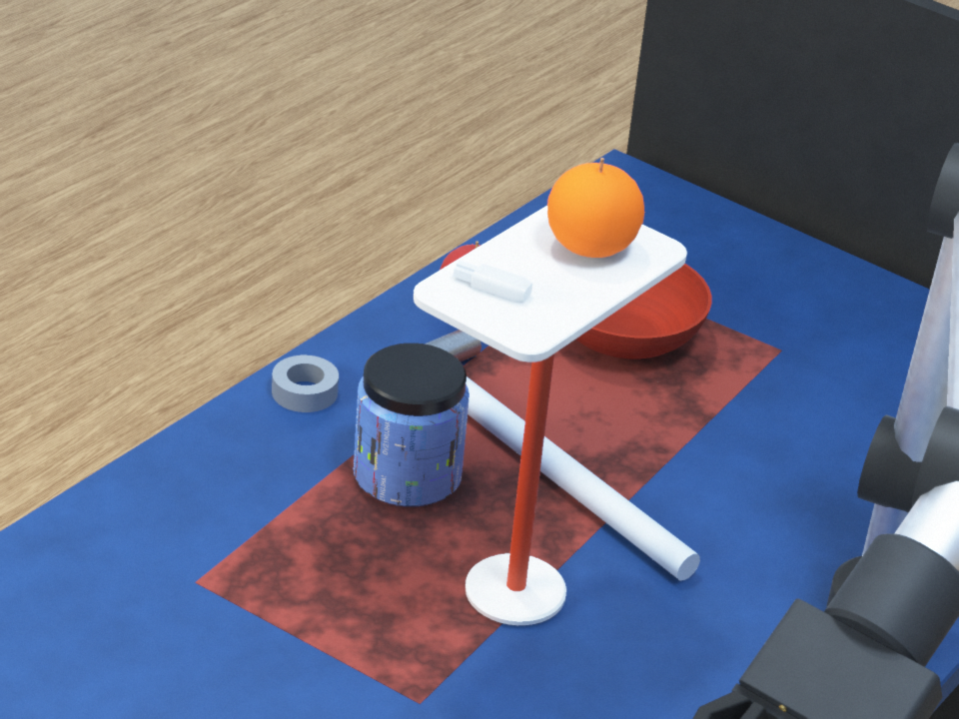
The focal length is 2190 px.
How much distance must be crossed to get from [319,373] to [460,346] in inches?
4.97

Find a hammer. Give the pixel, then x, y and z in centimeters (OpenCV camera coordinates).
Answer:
(572, 472), at (7.5, 9.1, 176.4)

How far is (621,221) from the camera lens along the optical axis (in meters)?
1.484

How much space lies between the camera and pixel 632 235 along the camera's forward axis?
4.914 feet

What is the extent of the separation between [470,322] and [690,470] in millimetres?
432

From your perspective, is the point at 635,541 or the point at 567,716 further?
the point at 635,541

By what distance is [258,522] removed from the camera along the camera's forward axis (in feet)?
5.644

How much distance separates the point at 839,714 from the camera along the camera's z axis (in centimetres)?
122.4

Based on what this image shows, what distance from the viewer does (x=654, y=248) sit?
1.536 m

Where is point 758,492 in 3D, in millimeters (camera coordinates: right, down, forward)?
(230, 110, 1801)

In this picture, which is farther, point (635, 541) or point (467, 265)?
point (635, 541)

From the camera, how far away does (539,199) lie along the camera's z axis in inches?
84.71

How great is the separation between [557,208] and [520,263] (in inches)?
1.85

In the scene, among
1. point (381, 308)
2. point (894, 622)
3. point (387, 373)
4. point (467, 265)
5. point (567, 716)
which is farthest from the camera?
point (381, 308)

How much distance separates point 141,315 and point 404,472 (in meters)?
1.777

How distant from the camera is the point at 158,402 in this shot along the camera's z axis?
10.657ft

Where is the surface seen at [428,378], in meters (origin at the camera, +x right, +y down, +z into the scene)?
(-0.040, 0.015, 1.712)

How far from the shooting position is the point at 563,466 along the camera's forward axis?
1769 mm
